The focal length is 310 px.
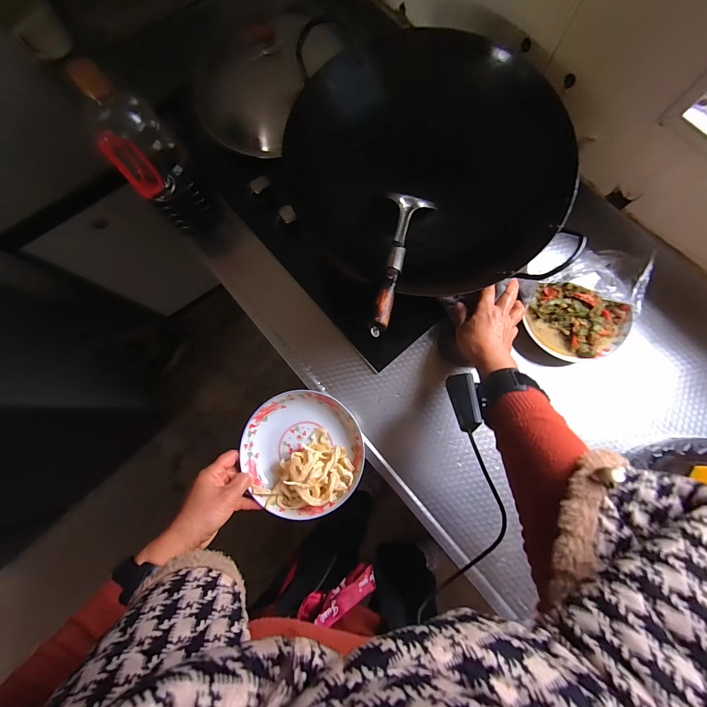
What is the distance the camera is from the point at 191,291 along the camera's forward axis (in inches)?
46.47

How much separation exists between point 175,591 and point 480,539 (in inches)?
17.44

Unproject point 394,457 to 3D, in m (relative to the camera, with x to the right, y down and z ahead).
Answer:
(0.067, 0.169, 0.512)

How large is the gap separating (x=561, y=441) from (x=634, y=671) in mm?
179

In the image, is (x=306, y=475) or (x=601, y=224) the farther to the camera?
(x=601, y=224)

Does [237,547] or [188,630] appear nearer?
[188,630]

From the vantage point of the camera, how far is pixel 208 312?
1.250 meters

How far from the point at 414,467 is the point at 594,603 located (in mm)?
347

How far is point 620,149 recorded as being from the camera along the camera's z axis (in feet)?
1.503

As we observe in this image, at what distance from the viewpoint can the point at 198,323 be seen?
1.243 metres

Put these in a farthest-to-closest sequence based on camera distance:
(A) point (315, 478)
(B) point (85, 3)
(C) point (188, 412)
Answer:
(C) point (188, 412)
(B) point (85, 3)
(A) point (315, 478)

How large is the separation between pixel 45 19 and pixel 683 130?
1.099m

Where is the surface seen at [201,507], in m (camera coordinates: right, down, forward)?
(-0.183, 0.185, 0.378)

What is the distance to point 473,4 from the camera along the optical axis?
47.7 cm

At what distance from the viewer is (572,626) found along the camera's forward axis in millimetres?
163

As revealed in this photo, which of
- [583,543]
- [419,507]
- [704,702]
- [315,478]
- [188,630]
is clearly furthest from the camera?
[419,507]

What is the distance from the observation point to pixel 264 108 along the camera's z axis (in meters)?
0.597

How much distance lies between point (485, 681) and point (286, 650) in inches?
3.18

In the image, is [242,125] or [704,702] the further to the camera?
[242,125]

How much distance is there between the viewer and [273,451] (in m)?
0.459

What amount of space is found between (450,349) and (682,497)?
328 millimetres

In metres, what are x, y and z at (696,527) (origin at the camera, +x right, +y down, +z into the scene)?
(0.202, 0.102, 0.185)

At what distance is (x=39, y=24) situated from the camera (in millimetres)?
604
